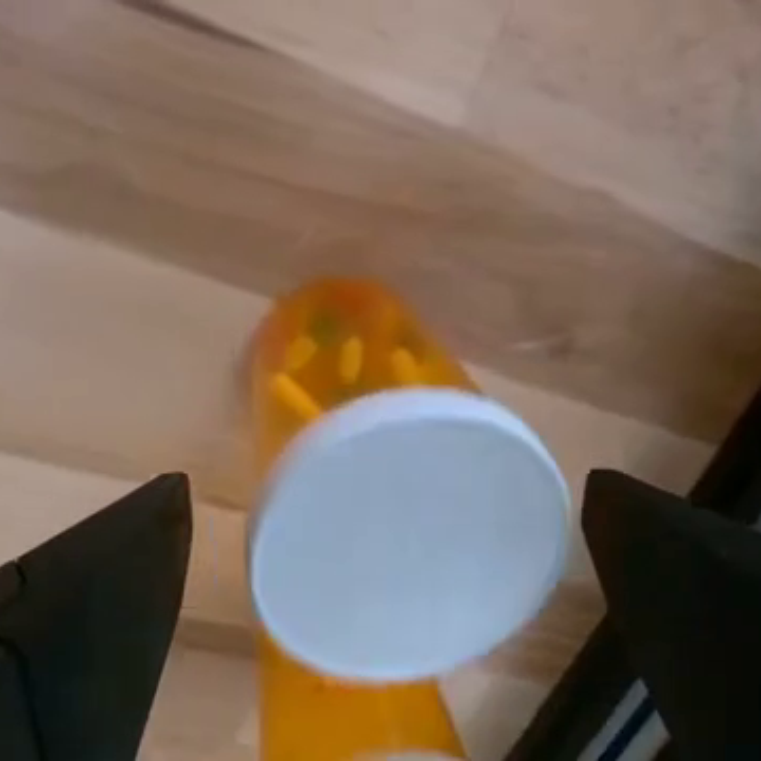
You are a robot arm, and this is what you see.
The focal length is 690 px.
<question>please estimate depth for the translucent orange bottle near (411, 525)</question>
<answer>94 millimeters.</answer>
